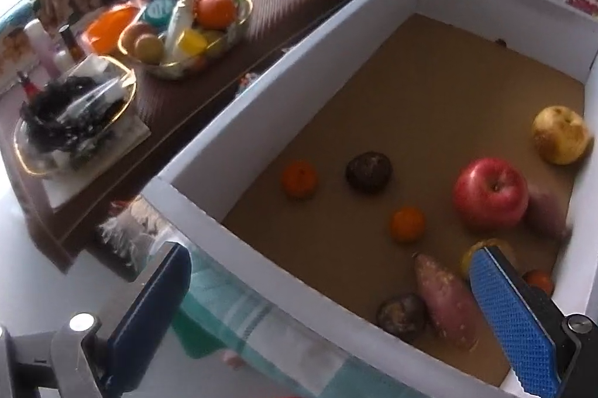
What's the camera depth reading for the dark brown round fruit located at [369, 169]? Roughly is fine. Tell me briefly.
Looks like 32 centimeters.
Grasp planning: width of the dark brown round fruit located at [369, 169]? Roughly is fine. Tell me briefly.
About 4 centimeters, judging by the image.
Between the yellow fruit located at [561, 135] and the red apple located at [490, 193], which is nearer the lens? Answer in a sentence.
The red apple is closer to the camera.
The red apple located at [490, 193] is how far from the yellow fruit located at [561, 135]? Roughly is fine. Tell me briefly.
Around 13 centimeters.
